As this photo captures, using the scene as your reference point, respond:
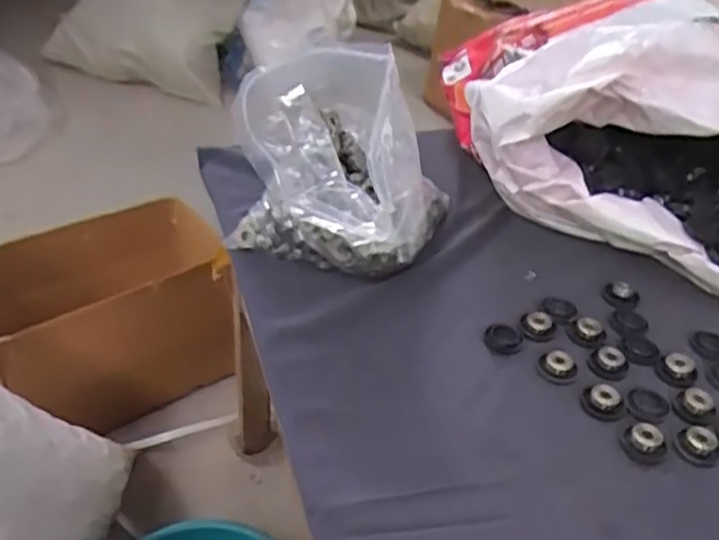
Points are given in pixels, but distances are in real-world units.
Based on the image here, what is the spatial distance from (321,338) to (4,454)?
37.4 centimetres

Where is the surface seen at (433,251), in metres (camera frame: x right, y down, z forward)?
(0.072, -0.018, 0.703)

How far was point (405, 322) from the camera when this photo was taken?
0.61 m

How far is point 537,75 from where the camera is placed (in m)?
0.69

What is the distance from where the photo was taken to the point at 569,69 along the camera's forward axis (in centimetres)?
68.8

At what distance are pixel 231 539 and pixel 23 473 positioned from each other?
0.26 metres

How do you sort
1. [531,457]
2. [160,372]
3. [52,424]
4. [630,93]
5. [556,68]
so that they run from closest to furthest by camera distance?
[531,457], [630,93], [556,68], [52,424], [160,372]

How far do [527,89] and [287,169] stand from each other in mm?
240

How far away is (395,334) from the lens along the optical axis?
598 mm

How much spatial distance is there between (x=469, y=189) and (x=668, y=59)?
0.27m

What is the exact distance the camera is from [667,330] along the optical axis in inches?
25.12

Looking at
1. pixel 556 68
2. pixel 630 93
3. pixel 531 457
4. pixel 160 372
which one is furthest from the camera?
pixel 160 372

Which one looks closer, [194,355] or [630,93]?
[630,93]

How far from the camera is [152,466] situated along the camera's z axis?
1.04 m

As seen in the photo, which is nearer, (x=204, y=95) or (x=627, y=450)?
(x=627, y=450)

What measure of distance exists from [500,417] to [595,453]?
0.237 feet

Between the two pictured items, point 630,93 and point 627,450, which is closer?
point 627,450

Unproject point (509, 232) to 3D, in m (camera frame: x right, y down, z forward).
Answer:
(0.158, -0.039, 0.753)

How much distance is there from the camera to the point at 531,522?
0.48 metres

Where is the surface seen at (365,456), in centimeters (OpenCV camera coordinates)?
(0.4, 13.1, 50.2)

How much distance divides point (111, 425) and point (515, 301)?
72.2cm

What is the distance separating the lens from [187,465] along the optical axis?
1062 mm

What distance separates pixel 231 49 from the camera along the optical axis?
2.26 m
